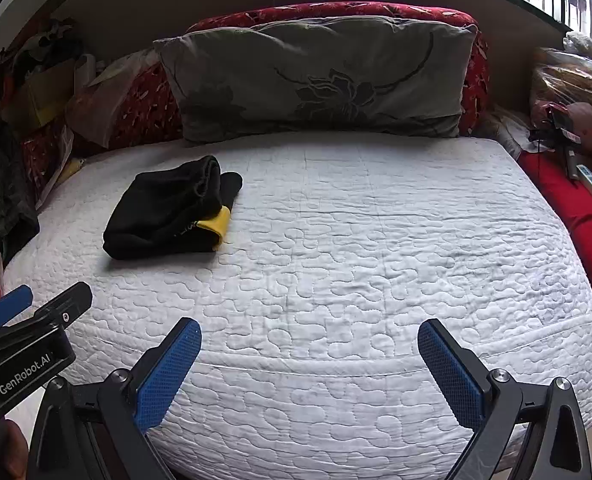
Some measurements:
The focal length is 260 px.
Of the spot at pixel (x=506, y=285) and the spot at pixel (x=349, y=61), is the latter farther from the camera?
Yes.
Of the spot at pixel (x=165, y=66) and the spot at pixel (x=404, y=435), which is a longer way from the camera? Use a full sentence.
Depth comparison of the spot at pixel (x=165, y=66) and the spot at pixel (x=404, y=435): the farther is the spot at pixel (x=165, y=66).
Tell me the distance between the camera and the spot at pixel (x=370, y=269). Use a full sentence.
From where the picture was taken, the spot at pixel (x=370, y=269) is about 26.8 cm away.
How far away does the spot at pixel (x=500, y=151) sit from the point where this was shot? Use a full sentence.
The distance between the lens and the spot at pixel (x=500, y=151) is 43.3 cm.
camera to the spot at pixel (x=313, y=153) distance pls
Use a full sentence.
By my estimate, the spot at pixel (x=313, y=153) is 43.4 cm from the camera.
